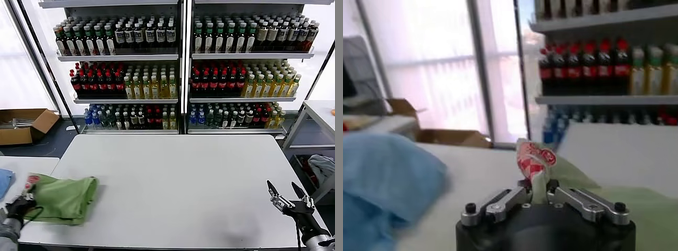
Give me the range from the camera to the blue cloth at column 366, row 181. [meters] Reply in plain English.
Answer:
Looks like 0.35 metres.
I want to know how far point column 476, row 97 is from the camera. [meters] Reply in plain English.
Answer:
The camera is 2.10 metres from point column 476, row 97.
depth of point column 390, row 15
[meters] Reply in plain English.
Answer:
The depth is 2.13 metres.
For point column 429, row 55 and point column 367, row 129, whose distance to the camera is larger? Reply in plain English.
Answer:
Point column 429, row 55 is the more distant one.
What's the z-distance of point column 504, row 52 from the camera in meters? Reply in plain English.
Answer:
Close to 1.83 metres.
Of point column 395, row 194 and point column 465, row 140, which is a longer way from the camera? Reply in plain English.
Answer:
Point column 465, row 140 is further.
